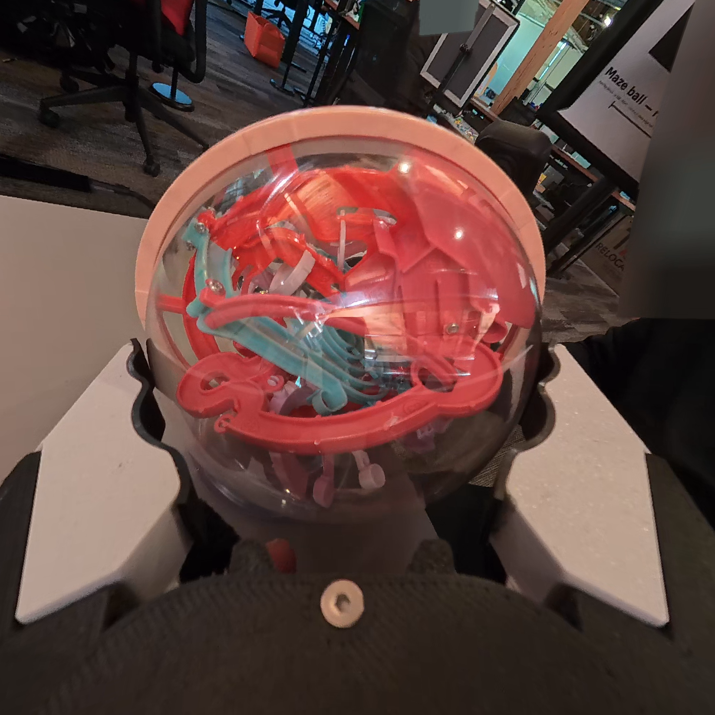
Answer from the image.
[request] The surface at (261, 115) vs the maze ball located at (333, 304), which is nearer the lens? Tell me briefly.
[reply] Going with the maze ball located at (333, 304).
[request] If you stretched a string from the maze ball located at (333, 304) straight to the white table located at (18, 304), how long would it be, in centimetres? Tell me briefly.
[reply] It comes to 22.2 centimetres.
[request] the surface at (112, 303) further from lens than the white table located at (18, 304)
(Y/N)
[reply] Y
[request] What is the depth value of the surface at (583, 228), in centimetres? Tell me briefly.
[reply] 421.5 centimetres or so.
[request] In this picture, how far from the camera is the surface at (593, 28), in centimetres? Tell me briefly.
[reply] Around 482.3 centimetres.
